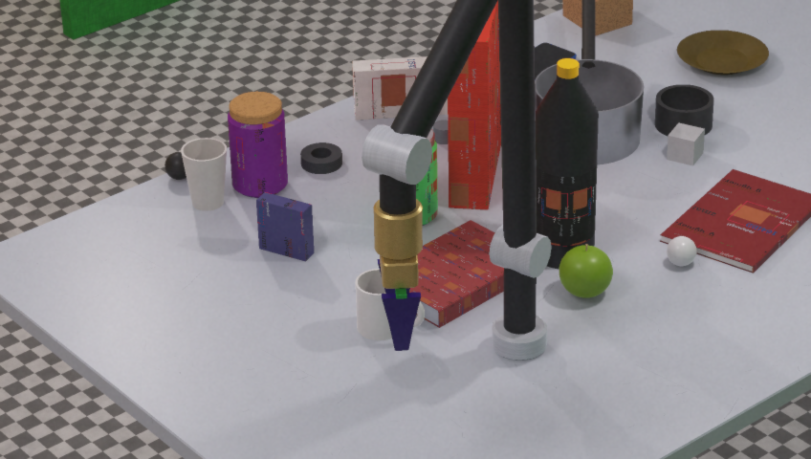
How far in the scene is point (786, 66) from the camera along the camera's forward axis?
3826mm

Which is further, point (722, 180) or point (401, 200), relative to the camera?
point (722, 180)

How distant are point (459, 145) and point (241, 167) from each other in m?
0.33

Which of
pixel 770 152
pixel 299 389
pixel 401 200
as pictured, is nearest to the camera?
pixel 401 200

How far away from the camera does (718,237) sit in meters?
3.37

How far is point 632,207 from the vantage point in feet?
11.36

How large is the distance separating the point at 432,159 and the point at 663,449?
0.63 metres

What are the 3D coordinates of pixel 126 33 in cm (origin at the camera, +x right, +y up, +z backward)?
(-69.0, 48.4, -573.6)

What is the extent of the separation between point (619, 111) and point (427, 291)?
1.624ft

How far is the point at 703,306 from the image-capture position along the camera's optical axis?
10.626 feet

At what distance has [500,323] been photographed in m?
3.15

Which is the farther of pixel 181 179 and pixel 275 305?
pixel 181 179

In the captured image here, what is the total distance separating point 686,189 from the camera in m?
3.50

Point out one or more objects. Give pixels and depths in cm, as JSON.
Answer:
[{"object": "ball", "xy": [681, 251], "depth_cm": 329.9}, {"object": "cylinder", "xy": [441, 132], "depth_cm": 361.9}]

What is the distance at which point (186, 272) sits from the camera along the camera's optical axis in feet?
10.95

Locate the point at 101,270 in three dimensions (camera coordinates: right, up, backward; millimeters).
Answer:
(-438, -59, -3345)

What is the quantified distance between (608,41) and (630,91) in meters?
0.29

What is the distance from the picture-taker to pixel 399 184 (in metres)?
2.72
